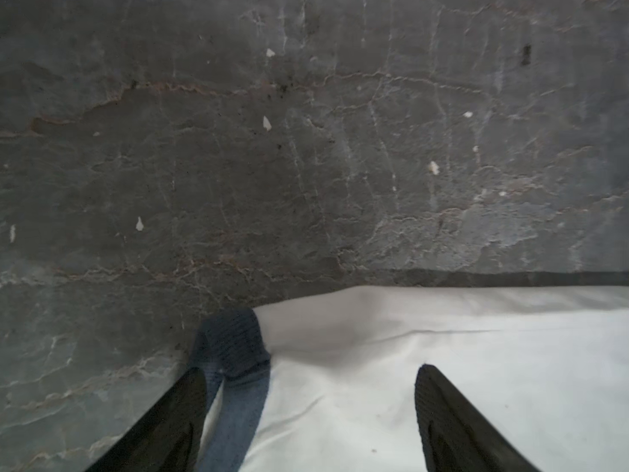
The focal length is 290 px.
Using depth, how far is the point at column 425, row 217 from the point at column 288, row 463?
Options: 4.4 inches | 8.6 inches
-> 4.4 inches
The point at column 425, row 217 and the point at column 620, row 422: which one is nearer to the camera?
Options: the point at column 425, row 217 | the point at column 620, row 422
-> the point at column 425, row 217
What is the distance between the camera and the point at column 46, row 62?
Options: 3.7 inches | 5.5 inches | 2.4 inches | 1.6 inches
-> 3.7 inches
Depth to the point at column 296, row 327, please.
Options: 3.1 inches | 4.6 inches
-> 4.6 inches
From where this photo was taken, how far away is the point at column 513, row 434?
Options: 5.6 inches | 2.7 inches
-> 5.6 inches
